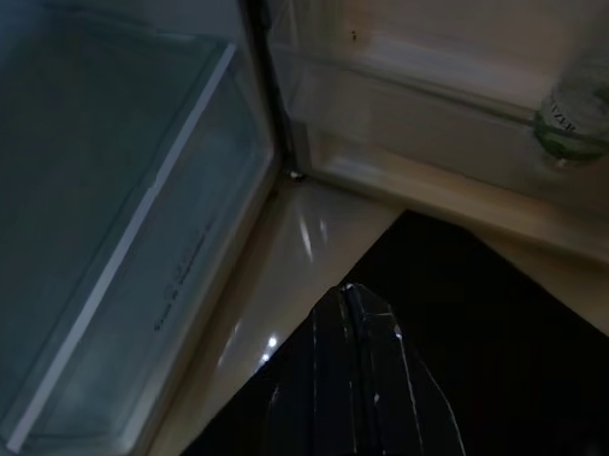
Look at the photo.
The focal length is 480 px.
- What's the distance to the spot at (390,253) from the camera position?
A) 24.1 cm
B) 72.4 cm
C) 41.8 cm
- B) 72.4 cm
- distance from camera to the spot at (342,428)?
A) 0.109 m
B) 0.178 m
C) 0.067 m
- C) 0.067 m
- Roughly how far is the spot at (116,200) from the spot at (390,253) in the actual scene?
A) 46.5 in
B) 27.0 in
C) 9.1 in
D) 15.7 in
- D) 15.7 in
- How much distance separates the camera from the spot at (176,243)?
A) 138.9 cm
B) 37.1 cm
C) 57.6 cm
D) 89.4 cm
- C) 57.6 cm
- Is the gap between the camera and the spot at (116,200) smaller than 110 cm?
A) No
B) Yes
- B) Yes
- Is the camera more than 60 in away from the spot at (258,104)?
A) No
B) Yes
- A) No
